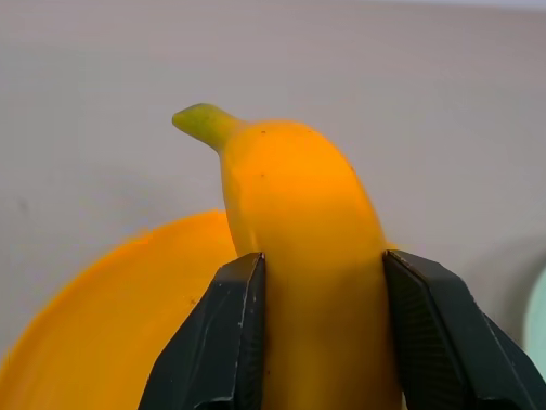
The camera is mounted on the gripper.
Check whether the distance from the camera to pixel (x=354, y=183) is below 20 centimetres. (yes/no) Yes.
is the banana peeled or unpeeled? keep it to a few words unpeeled
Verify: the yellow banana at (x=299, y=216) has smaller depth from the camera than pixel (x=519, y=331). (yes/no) Yes.
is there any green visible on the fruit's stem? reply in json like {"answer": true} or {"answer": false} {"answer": true}
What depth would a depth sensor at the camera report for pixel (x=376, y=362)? 8.6 centimetres.
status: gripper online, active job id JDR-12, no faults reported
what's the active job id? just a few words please JDR-12
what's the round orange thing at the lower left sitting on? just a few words a pale grey surface
